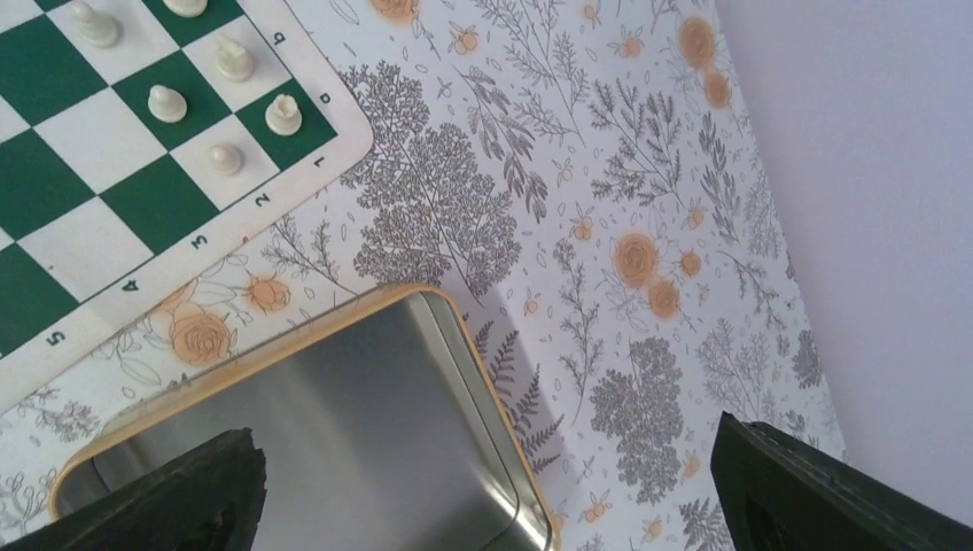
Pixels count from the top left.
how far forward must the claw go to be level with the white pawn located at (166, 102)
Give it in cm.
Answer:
About 17.5 centimeters, forward only.
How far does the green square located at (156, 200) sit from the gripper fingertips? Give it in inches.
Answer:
It measures 9.2 inches.
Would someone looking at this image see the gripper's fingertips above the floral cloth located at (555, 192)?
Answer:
No.
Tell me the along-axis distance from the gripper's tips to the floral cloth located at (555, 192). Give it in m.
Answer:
0.259 meters or so.
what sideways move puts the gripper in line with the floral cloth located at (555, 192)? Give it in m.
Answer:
Around 0.037 meters to the right.
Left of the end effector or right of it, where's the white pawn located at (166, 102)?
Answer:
Left, judging by the image.
